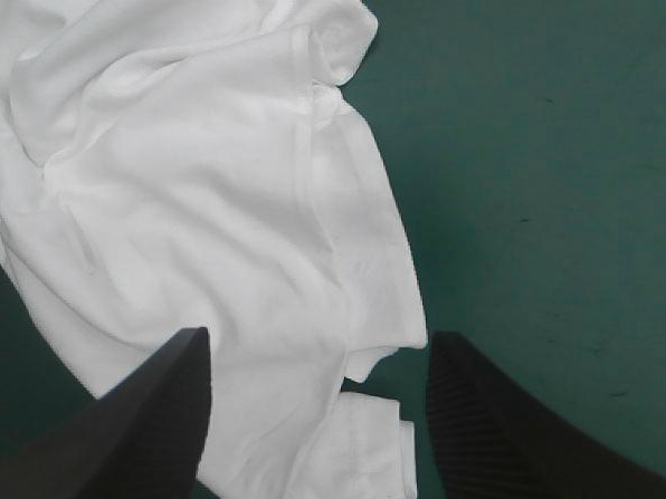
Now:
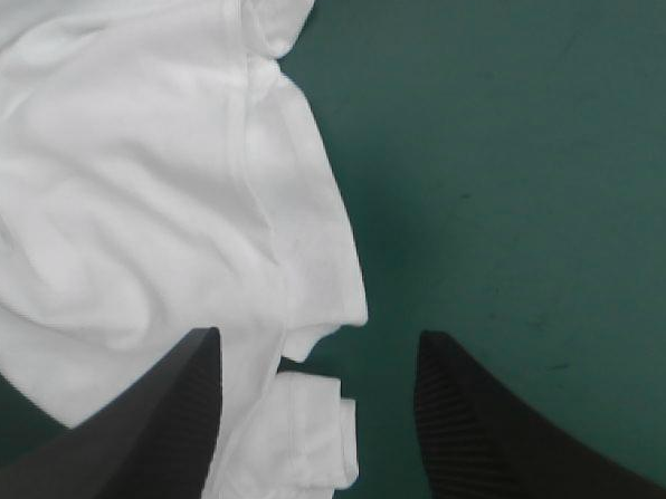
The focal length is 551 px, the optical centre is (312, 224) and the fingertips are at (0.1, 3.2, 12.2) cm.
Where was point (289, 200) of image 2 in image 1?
[352, 225]
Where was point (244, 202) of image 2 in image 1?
[309, 227]
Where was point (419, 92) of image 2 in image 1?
[478, 116]
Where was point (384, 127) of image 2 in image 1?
[444, 152]
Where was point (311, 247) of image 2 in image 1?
[371, 270]
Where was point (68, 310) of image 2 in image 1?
[148, 328]
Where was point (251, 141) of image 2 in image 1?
[317, 167]
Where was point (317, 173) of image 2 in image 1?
[379, 199]
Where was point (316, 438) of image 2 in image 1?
[376, 459]
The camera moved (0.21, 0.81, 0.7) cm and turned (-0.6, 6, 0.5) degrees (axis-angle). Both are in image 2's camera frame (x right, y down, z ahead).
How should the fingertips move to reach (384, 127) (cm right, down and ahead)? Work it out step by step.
In image 1: (444, 152)
Lens distortion: small
With the camera's turn undone = (444, 152) rotated by (0.6, -6, -0.5) degrees = (384, 147)
Shift in y = 147 − 127 = 20 px
Pixels from centre = 147 − 224 = -77 px
Depth = (focal length × move down − pixels from centre × move ahead) / shift = (551 × 0.81 − (-77) × 0.7) / 20 = (446.31 − (-53.9)) / 20 = 500.21 / 20 = 25.0 cm
Right of the camera = (x − centre x) × depth / focal length = (384 − 312) × 25.0 / 551 = 3.3 cm
Down from the camera = (y − centre y) × depth / focal length = (127 − 224) × 25.0 / 551 = -4.4 cm
Offset = (right, down, depth) − fingertips = (3.3, -4.4, 25.0) − (0.1, 3.2, 12.2) = (3.2, -7.6, 12.8) cm
If I closed now, would that point be between the fingertips? no
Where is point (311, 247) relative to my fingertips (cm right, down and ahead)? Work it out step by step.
In image 1: (371, 270)
Lens distortion: small
With the camera's turn undone = (371, 270) rotated by (0.6, -6, -0.5) degrees = (313, 264)
Shift in y = 264 − 247 = 17 px
Pixels from centre = 264 − 224 = 40 px
Depth = (focal length × move down − pixels from centre × move ahead) / shift = (551 × 0.81 − 40 × 0.7) / 17 = (446.31 − 28) / 17 = 418.31 / 17 = 24.6 cm
Right of the camera = (x − centre x) × depth / focal length = (311 − 312) × 24.6 / 551 = 0.0 cm
Down from the camera = (y − centre y) × depth / focal length = (247 − 224) × 24.6 / 551 = 1.0 cm
Offset = (right, down, depth) − fingertips = (0.0, 1.0, 24.6) − (0.1, 3.2, 12.2) = (-0.1, -2.2, 12.4) cm
If I closed now, would that point be between the fingertips? no
